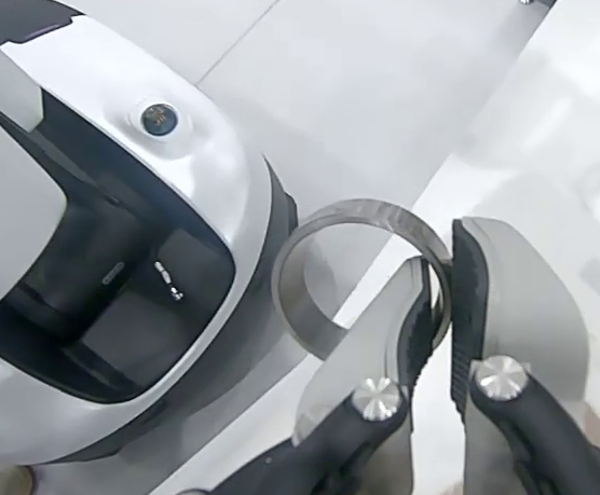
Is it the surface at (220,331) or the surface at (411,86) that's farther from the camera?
The surface at (411,86).
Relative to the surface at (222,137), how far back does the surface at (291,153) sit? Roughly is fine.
Approx. 400 millimeters.
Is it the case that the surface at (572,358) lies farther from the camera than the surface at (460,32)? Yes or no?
No.
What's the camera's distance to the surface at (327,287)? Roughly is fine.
Approx. 1052 millimeters.
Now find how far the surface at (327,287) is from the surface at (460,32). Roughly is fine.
Approx. 717 millimeters.
